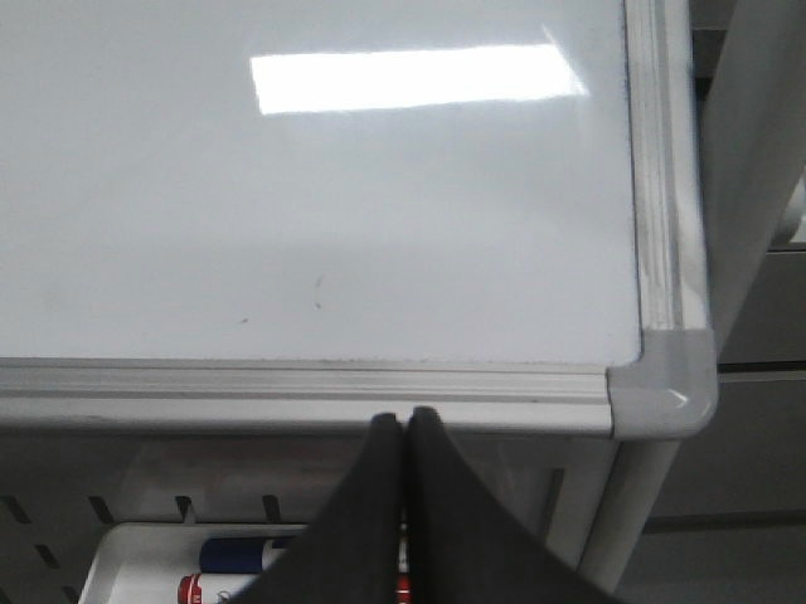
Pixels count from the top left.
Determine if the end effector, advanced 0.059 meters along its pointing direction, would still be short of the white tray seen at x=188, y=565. yes
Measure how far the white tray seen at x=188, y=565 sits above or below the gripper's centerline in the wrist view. 0.158 meters down
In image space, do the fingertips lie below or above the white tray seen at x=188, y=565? above
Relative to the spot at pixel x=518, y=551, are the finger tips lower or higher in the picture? higher
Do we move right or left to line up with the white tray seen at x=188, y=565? left
